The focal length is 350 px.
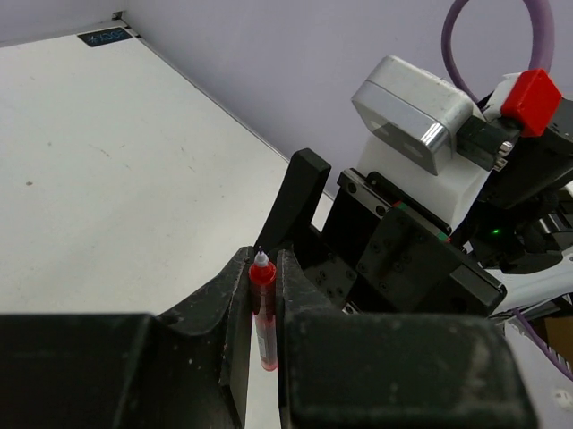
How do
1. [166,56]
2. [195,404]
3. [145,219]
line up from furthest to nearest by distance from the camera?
[166,56], [145,219], [195,404]

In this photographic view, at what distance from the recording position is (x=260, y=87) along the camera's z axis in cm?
72.5

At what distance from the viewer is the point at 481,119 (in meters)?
0.13

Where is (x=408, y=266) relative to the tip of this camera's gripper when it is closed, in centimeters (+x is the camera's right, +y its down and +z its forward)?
(6.7, 0.7, 2.0)

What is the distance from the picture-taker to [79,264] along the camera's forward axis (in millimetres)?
413

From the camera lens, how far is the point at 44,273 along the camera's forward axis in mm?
389

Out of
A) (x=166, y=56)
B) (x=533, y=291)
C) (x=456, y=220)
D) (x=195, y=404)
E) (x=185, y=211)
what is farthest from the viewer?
(x=166, y=56)

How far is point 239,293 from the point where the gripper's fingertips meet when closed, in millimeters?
54

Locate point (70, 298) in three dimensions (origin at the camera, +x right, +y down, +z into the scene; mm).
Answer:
(-234, 90, 389)

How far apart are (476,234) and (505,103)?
0.16 meters

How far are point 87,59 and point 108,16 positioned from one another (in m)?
0.18

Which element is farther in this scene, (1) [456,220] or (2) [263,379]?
(2) [263,379]

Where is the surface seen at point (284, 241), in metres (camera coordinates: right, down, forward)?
(0.003, 0.013, 0.198)

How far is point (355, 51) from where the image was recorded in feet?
2.03

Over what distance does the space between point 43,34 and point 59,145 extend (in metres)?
0.26

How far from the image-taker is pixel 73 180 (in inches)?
18.44

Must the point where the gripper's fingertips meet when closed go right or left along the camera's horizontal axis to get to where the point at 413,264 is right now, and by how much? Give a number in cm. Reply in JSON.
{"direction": "right", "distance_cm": 6.9}

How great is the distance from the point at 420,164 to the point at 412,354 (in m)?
0.14

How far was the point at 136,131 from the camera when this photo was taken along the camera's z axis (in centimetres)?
57.1

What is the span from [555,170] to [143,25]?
823 millimetres

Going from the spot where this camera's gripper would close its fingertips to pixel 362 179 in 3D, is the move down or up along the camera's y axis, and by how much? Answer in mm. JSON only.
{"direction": "up", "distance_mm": 37}

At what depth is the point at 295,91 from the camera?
702 millimetres

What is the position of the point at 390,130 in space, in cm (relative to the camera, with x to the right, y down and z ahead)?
(4.5, -3.6, 14.2)

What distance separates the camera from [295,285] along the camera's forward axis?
10.1 cm

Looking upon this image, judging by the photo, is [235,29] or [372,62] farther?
[235,29]

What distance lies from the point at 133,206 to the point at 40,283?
0.15 metres
